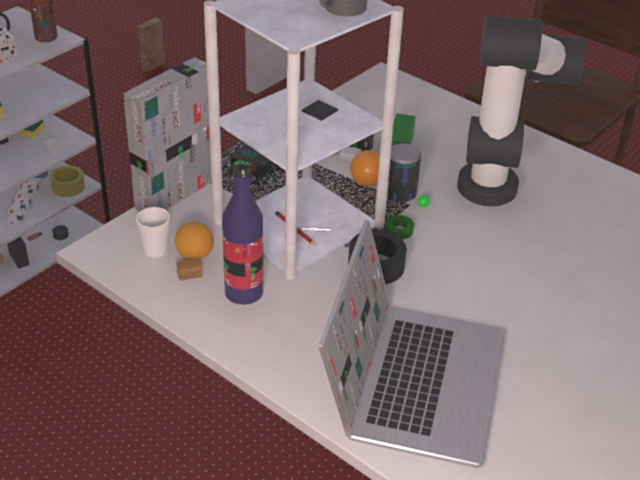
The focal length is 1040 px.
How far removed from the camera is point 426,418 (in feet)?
5.849

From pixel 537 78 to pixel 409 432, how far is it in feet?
2.967

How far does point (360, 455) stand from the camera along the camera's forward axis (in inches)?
68.16

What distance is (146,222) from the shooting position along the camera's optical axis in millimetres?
2108

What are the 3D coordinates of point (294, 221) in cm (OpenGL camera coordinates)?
(-4.8, 3.5, -197.9)

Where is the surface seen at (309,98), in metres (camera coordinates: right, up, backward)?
(-0.021, 0.288, -2.119)

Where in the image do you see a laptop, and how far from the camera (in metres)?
(408,369), 1.870 metres

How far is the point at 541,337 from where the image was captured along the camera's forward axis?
196.3cm

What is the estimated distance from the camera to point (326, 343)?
5.407 ft

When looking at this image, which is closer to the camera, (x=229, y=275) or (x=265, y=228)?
(x=229, y=275)

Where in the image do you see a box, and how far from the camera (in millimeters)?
[255, 160], 2335 millimeters

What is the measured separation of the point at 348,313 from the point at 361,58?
2.730 m

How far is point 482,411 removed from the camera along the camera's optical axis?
1.799m

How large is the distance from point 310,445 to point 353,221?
0.784 metres

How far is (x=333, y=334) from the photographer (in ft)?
5.511

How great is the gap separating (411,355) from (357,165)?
21.29 inches

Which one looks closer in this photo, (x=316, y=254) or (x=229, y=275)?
(x=229, y=275)

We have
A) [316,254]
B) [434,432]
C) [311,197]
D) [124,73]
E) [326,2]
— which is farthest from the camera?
[124,73]

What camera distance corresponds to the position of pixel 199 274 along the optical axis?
6.757 ft
